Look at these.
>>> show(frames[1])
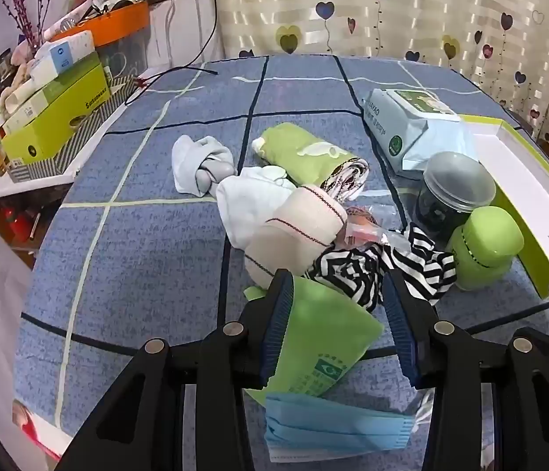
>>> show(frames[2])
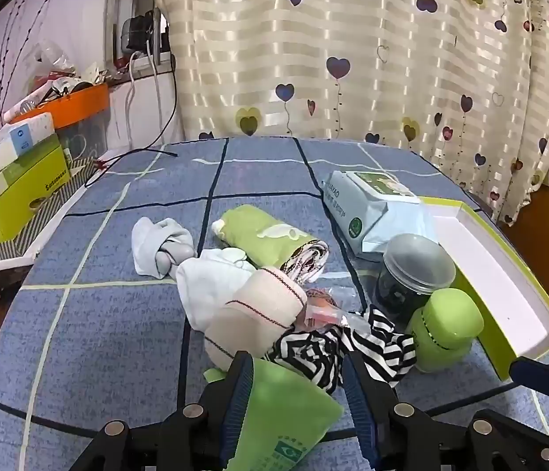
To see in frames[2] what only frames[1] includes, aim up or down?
down
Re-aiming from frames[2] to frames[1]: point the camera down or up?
down
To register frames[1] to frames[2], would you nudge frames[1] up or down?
down
